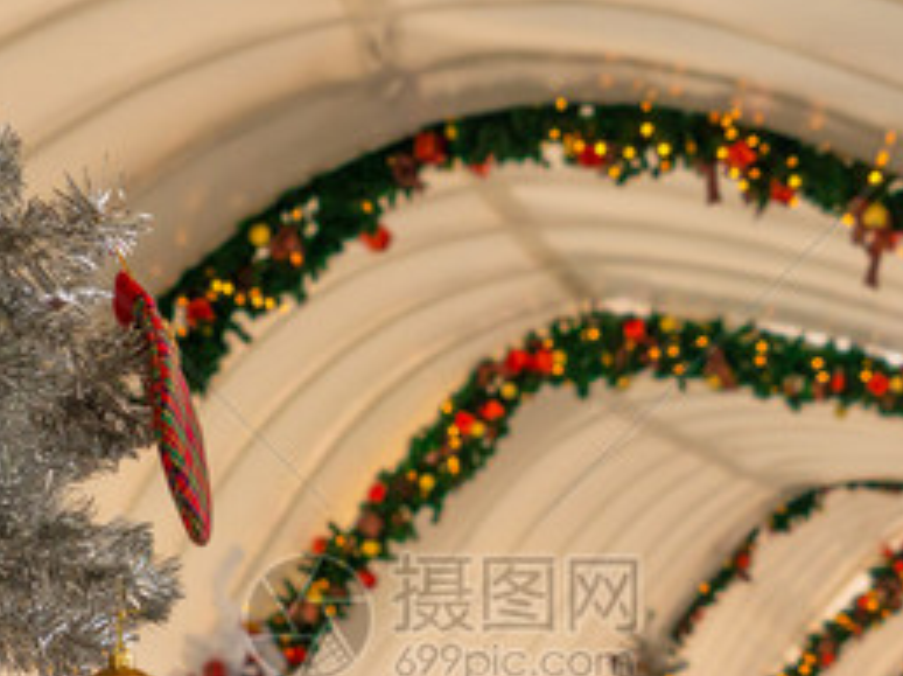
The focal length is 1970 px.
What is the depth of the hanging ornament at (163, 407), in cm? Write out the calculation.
Edge pixels: (122, 267), (208, 544)
Actual span ≈ 35.5 cm
Span in the image = √((208 - 122)² + (544 - 267)²) = 290 px
Distance from the camera = focal length × actual span / span in the image = 1970 × 35.5 / 290 = 241.2 cm
